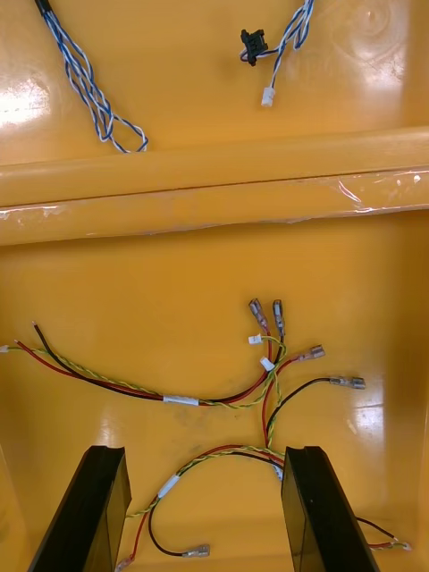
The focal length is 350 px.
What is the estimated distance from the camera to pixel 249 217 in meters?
0.141

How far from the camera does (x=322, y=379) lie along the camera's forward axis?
0.232 m

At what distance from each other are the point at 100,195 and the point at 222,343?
0.409ft

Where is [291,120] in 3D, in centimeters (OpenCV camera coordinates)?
(4.6, -9.0, 19.0)

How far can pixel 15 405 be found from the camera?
0.237m

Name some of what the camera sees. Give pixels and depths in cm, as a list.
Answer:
- black connector (256, 44): 16.5 cm
- bin wall (215, 191): 13.8 cm

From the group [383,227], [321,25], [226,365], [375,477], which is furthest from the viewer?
[375,477]

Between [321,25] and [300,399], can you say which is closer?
[321,25]

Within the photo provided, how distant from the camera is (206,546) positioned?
0.899 feet

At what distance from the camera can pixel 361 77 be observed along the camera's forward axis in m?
0.185

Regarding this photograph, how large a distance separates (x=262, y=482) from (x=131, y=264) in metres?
0.185

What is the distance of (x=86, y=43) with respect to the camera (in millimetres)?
178

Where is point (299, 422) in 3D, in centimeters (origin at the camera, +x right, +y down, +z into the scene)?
(6.4, 9.4, 24.3)

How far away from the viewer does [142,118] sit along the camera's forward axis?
0.189 metres

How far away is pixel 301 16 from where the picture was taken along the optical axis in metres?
0.172

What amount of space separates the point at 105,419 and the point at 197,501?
3.78 inches

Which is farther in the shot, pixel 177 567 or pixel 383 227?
pixel 177 567

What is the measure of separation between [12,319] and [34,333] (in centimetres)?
1.6
